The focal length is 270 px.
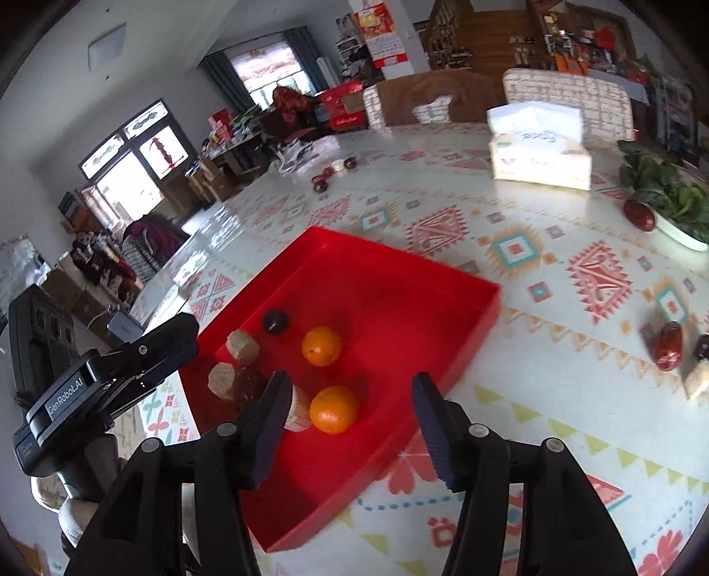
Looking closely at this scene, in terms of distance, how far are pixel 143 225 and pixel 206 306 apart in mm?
1021

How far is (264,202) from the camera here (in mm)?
582

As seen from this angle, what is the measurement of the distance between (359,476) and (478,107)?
3.003ft

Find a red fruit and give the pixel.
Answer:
(667, 345)

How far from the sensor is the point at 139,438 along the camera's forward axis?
0.848 feet

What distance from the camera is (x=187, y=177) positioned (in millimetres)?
3939

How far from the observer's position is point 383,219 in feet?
1.113

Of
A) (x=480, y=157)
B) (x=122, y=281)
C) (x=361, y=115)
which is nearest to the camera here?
(x=480, y=157)

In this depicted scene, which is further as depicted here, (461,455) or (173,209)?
(173,209)

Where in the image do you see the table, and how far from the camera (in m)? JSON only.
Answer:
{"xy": [531, 266], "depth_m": 0.207}

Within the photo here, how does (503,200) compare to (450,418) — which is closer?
(450,418)

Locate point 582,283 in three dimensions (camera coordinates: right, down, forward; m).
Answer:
(0.204, -0.020, 0.174)

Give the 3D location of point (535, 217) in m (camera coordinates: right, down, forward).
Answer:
(0.207, -0.098, 0.241)

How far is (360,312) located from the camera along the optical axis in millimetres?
250

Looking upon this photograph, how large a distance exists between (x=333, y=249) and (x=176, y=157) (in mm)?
5349

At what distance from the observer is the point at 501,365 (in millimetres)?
170

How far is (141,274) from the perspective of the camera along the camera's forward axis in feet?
3.082

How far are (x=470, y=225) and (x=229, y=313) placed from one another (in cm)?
29.0

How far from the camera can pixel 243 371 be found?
228 mm
